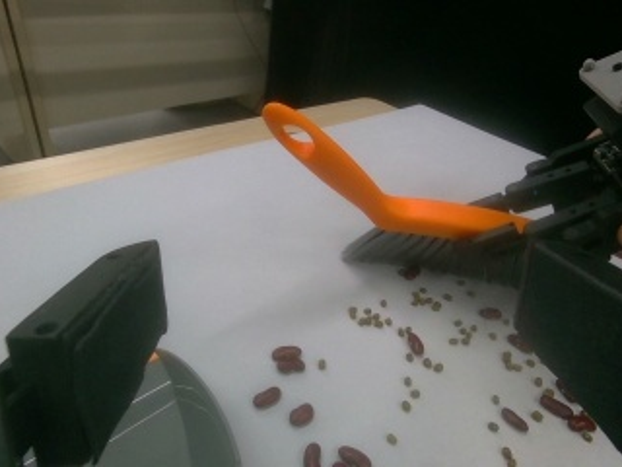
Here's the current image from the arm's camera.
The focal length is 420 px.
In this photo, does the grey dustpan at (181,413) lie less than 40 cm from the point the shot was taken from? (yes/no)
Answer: yes
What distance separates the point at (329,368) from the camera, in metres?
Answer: 0.246 m
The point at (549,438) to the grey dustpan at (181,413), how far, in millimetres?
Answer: 196 mm
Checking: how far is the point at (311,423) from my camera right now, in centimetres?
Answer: 21.8 cm
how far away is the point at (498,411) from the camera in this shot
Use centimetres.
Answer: 24.0 cm
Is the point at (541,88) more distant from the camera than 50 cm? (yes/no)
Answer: yes
